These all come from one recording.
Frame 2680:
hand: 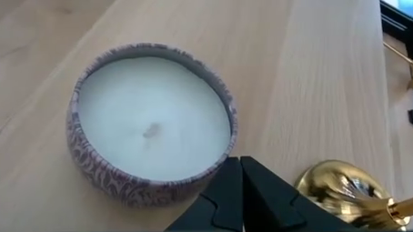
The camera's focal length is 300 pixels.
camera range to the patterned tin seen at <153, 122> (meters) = 0.108
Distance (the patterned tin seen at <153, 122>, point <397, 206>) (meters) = 0.106
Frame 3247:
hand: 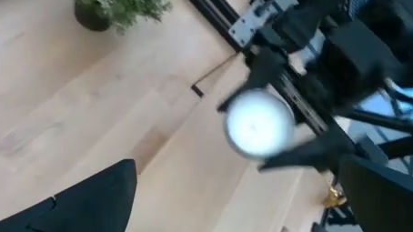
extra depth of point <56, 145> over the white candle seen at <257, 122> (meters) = 0.160
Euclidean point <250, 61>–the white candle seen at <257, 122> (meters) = 0.110
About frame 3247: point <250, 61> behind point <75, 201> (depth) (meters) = 0.268
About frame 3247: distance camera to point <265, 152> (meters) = 0.250
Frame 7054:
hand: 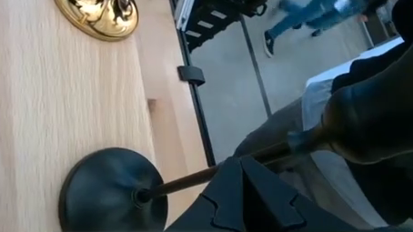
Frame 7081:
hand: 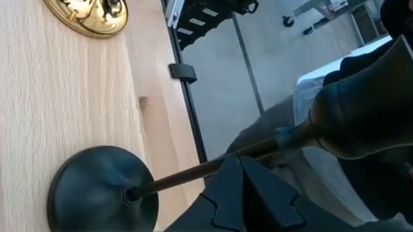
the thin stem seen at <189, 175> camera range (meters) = 0.130
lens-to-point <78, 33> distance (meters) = 0.205
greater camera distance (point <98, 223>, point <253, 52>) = point <253, 52>
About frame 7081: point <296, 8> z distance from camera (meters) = 3.529
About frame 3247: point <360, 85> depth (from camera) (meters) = 0.245
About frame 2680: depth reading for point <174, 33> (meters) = 0.173
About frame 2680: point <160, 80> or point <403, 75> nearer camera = point <160, 80>
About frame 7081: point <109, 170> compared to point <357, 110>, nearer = point <357, 110>
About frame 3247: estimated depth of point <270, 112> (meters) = 0.256
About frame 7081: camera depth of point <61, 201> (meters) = 0.153
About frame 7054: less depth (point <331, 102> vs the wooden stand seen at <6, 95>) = point <331, 102>
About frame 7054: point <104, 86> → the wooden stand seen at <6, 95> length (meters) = 0.059
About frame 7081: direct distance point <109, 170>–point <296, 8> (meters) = 3.785
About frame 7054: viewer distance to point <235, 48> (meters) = 2.324
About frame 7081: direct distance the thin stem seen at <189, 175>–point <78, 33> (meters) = 0.140
